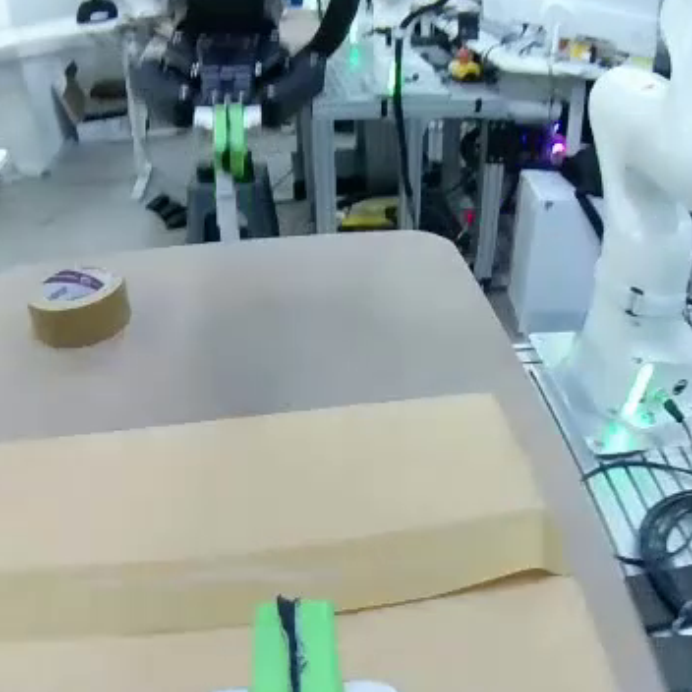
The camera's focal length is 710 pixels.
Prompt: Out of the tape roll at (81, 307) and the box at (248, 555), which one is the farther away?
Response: the tape roll

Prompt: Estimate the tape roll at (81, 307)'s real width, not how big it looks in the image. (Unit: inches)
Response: about 4.0 in

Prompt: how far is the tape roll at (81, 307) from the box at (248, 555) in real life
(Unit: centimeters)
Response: about 40.8 cm

